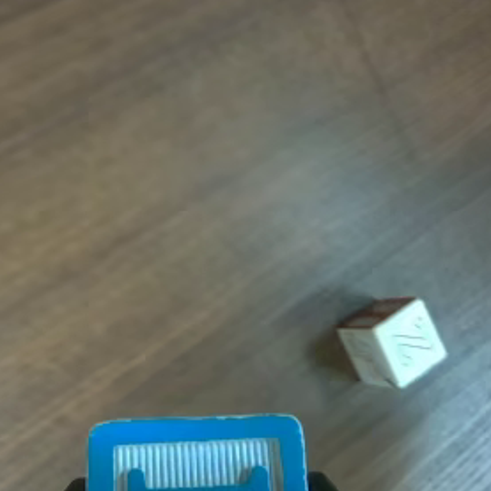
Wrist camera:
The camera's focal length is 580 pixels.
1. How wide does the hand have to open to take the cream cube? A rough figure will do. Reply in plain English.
Probably around 0.04 meters.
